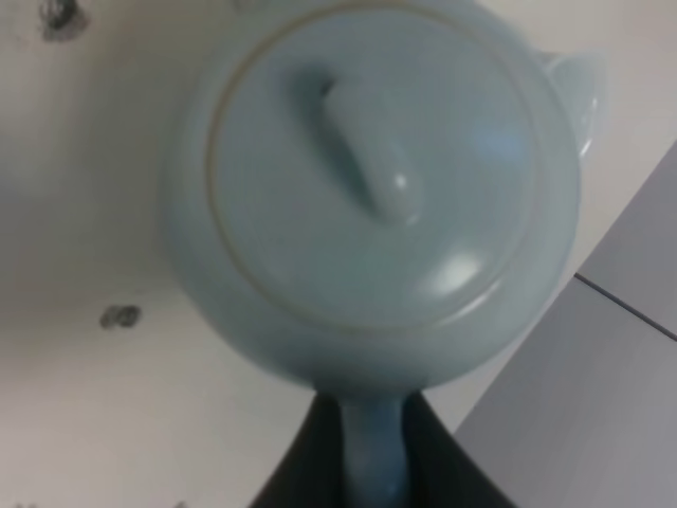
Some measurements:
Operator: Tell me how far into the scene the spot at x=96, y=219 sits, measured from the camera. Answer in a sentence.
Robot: The distance from the camera to the spot at x=96, y=219 is 7.0 inches.
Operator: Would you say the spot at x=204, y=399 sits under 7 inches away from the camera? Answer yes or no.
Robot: No
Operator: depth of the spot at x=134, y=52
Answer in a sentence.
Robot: The depth of the spot at x=134, y=52 is 6.3 inches.
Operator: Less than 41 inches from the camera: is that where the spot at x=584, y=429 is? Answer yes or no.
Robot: Yes
